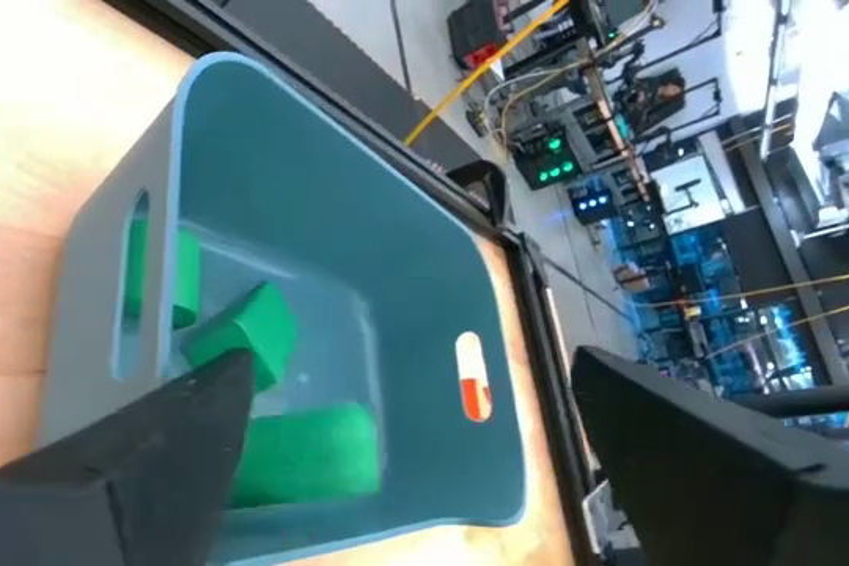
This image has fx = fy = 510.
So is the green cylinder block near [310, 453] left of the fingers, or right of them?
left
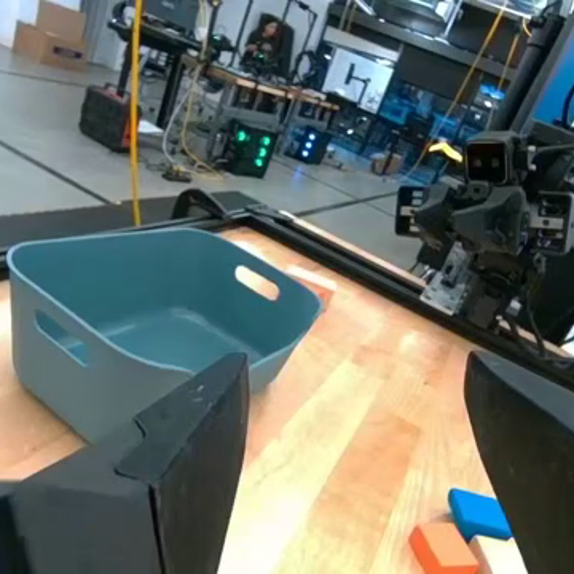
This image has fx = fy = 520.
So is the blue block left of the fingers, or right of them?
right
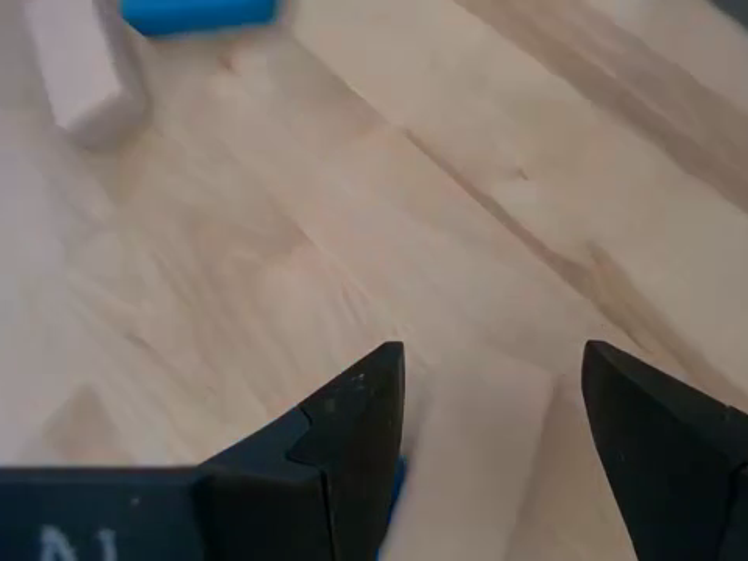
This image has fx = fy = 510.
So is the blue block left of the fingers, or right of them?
left
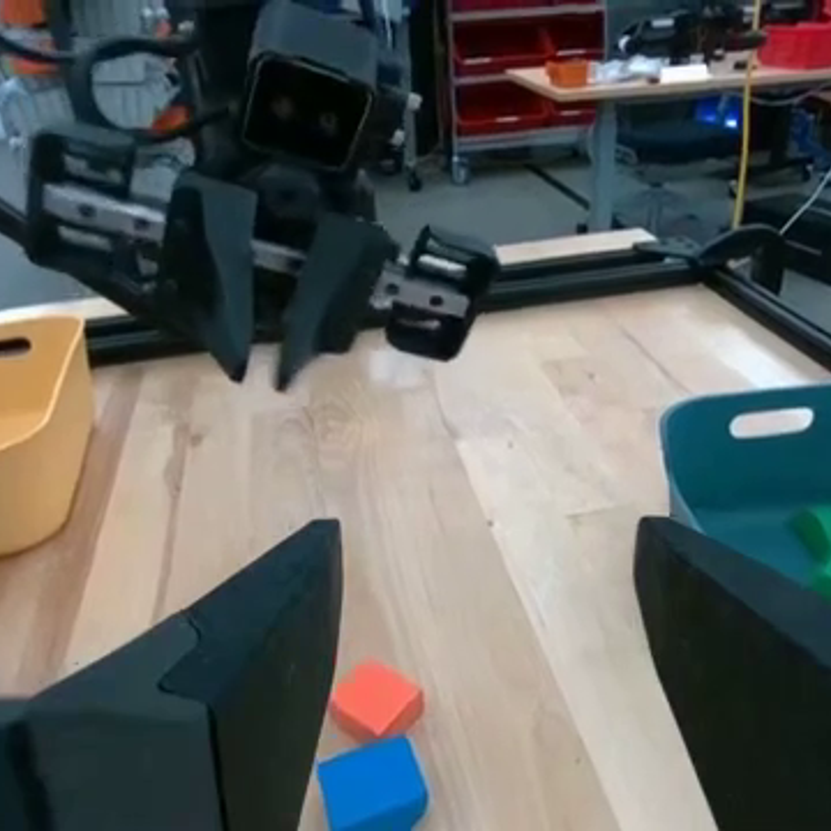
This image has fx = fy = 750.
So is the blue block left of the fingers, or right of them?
left
